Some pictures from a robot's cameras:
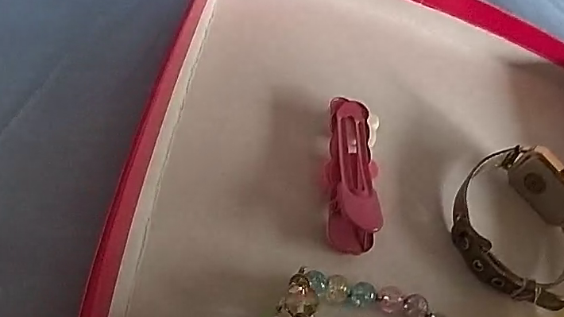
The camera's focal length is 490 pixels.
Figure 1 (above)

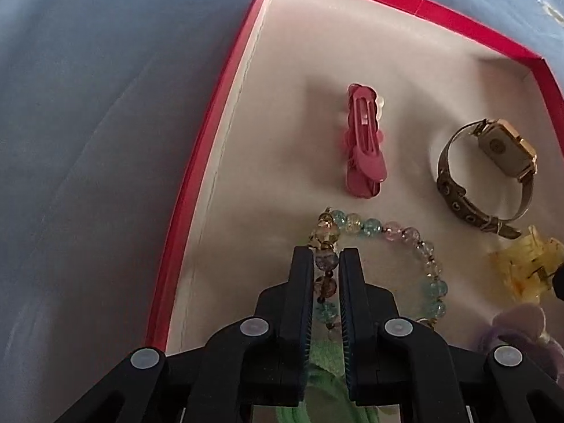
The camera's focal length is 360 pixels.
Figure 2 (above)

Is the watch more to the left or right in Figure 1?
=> right
